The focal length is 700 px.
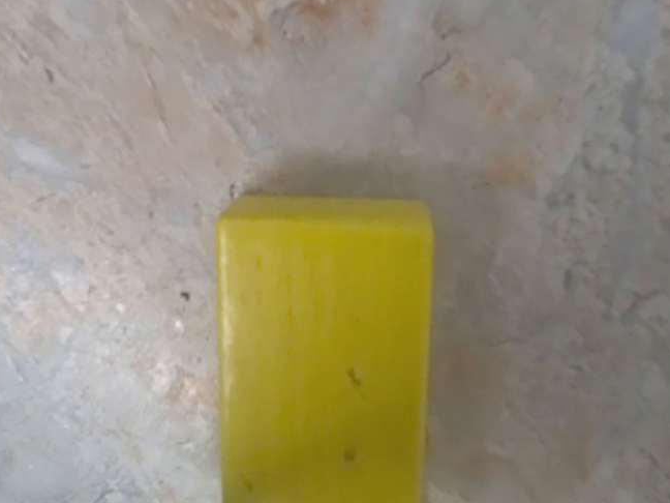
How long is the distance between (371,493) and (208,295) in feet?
0.12

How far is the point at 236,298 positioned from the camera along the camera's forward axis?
95 mm

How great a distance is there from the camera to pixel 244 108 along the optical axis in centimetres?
10.4

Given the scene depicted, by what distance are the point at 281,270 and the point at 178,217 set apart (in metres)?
0.03

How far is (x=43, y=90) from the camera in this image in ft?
0.35

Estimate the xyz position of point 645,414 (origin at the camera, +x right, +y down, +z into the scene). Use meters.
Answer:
(0.050, 0.024, 0.112)

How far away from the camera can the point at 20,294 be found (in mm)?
116

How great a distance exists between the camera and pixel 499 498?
0.12 m

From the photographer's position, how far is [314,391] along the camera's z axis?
0.323 feet

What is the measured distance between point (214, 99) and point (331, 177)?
21mm

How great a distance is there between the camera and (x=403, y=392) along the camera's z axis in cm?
9.7

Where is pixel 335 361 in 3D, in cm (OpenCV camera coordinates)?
(0.0, 1.4, 9.7)

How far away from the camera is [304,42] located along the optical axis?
0.10 m

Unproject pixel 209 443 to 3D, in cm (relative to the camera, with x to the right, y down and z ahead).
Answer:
(-2.1, 3.0, 12.0)

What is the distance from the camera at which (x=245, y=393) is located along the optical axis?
9.9 centimetres

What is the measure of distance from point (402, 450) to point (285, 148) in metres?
0.04

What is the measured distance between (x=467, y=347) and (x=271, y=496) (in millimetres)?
37

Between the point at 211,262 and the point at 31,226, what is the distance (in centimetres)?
3.0
